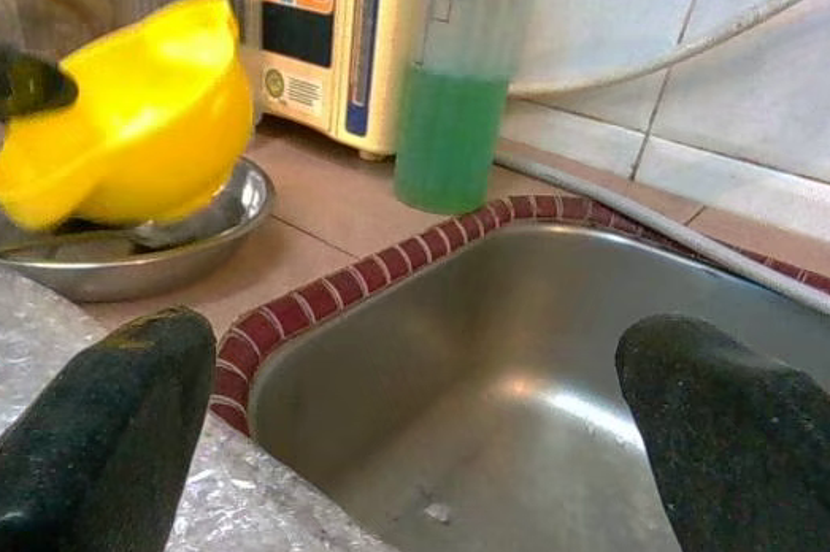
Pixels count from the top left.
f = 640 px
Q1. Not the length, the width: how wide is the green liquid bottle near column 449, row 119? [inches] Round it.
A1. 2 inches.

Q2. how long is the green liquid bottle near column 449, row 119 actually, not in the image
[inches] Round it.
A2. 3 inches.

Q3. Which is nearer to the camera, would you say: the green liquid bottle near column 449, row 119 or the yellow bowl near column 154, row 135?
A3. The yellow bowl.

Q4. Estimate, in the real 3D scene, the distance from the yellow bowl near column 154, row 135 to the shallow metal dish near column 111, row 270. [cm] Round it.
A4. 6 centimetres.

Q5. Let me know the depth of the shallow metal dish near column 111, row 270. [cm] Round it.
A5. 25 centimetres.

